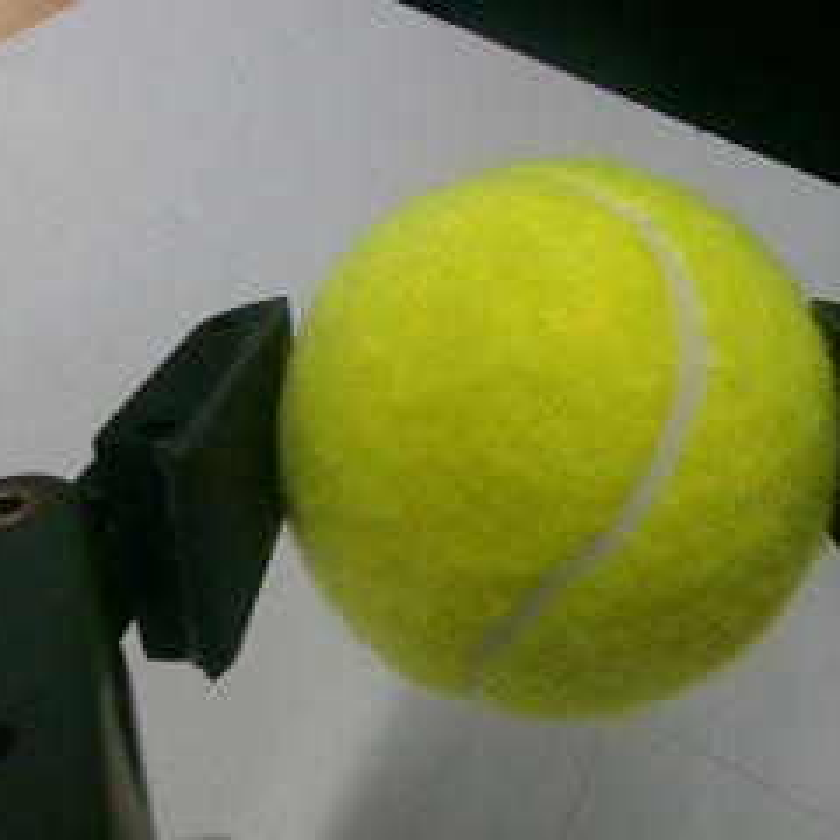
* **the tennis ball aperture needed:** 6.6cm
